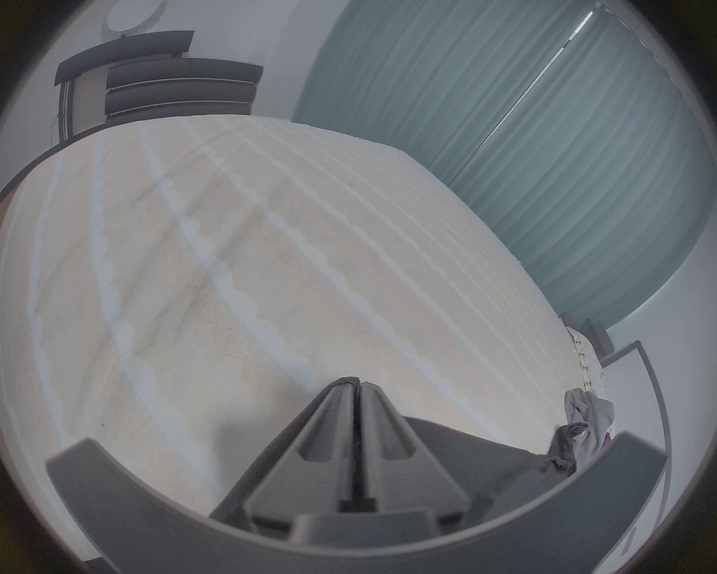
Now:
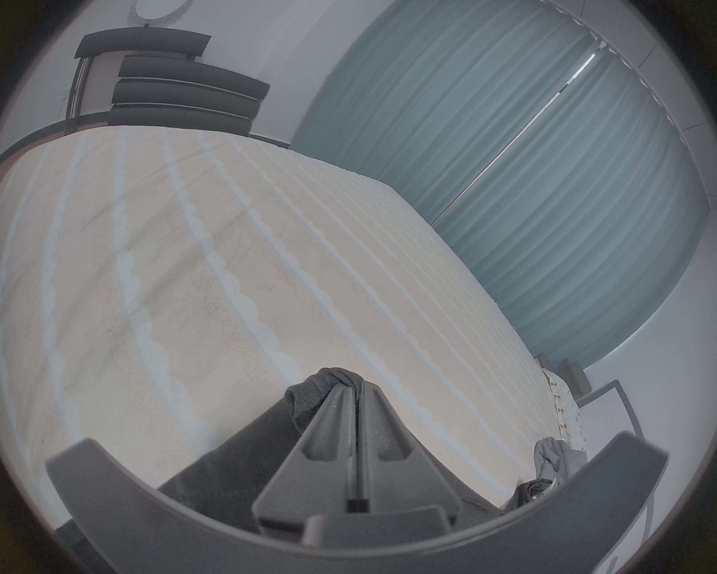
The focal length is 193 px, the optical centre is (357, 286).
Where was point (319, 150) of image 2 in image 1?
[324, 123]
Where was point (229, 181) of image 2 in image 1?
[264, 155]
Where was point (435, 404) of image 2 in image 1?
[481, 341]
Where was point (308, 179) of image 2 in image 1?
[331, 149]
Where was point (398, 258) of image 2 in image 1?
[427, 216]
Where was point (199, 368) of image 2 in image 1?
[286, 310]
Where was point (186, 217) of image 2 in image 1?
[236, 187]
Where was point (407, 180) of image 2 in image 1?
[419, 143]
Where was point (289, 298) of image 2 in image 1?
[348, 249]
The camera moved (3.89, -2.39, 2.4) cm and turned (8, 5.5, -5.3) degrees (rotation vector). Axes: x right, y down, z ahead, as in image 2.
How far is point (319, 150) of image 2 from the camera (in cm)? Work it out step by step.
Match in image 1: (324, 123)
Lens distortion: too large to triangulate
Depth by eye ≈ 153.8 cm
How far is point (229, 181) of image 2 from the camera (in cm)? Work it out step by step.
Match in image 1: (264, 155)
Lens distortion: too large to triangulate
Depth by eye ≈ 22.7 cm
